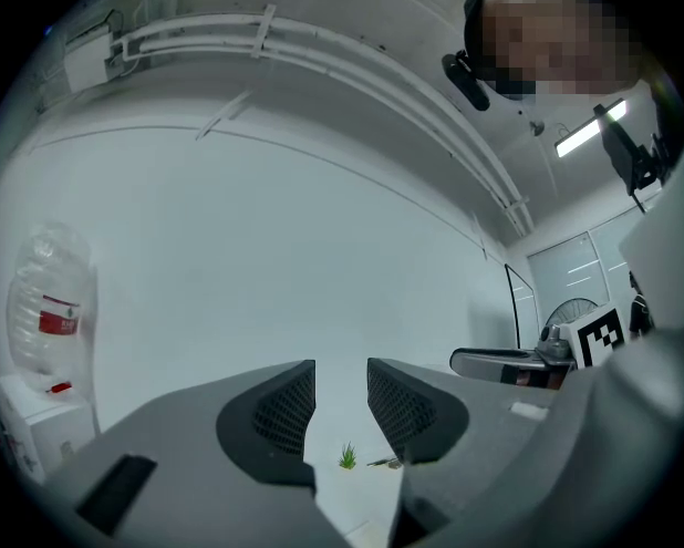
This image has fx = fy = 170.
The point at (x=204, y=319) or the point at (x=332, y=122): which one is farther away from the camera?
point at (x=332, y=122)
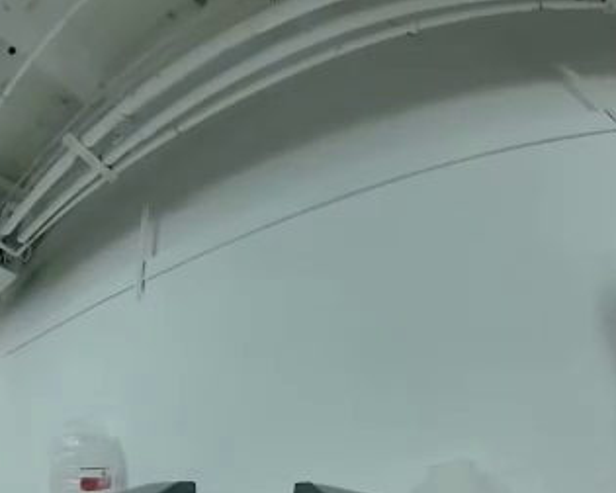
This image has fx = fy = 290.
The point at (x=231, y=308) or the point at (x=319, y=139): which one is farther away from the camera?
point at (x=319, y=139)
